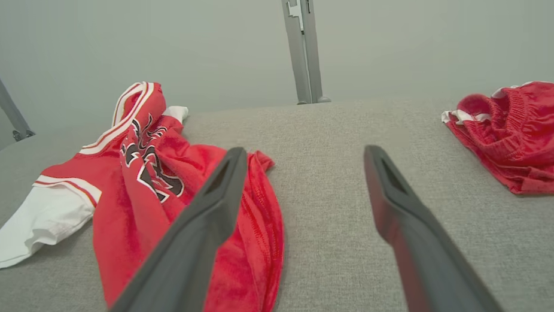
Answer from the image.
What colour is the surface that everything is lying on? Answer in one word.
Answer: grey
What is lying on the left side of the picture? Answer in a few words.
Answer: a crumpled garment with a printed logo
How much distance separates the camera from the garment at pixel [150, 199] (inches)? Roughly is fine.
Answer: 10
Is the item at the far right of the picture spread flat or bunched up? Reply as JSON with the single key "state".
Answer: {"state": "bunched up"}
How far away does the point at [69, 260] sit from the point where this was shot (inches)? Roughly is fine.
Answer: 11
